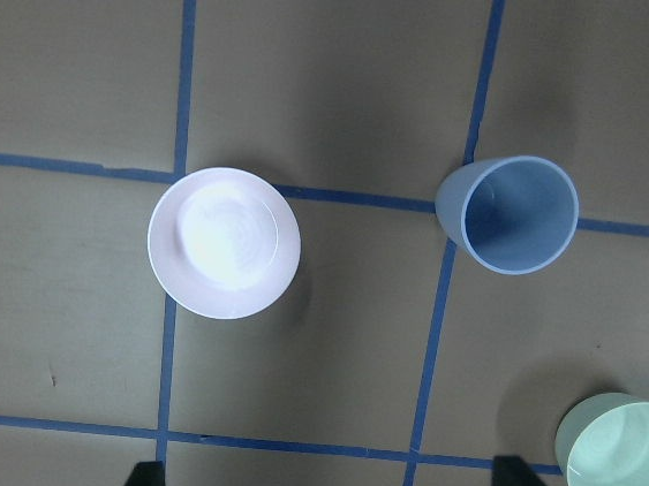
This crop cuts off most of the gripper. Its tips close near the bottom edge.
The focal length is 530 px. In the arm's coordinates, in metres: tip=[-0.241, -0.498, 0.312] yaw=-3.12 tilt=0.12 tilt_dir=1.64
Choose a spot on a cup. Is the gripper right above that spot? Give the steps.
Cup: at (508, 210)
Spot straight below the gripper: (296, 272)
Offset right in the picture ≈ 0.173 m
Offset up in the picture ≈ 0.046 m
Picture right, in the arm's axes = (cos(yaw), sin(yaw)) = (cos(-3.12), sin(-3.12)) = (-1.000, -0.022)
Picture up, in the arm's axes = (-sin(yaw), cos(yaw)) = (0.022, -1.000)
Move = offset right * picture right + offset up * picture up = 0.173 * (-1.000, -0.022) + 0.046 * (0.022, -1.000) = (-0.172, -0.050) m
New position = tip + move = (-0.241, -0.498) + (-0.172, -0.050) = (-0.413, -0.548) m
Length of the move = sqrt((-0.172)^2 + (-0.050)^2) = 0.179 m
Lined up (within 0.02 m)? 0.179 >= 0.02, so no
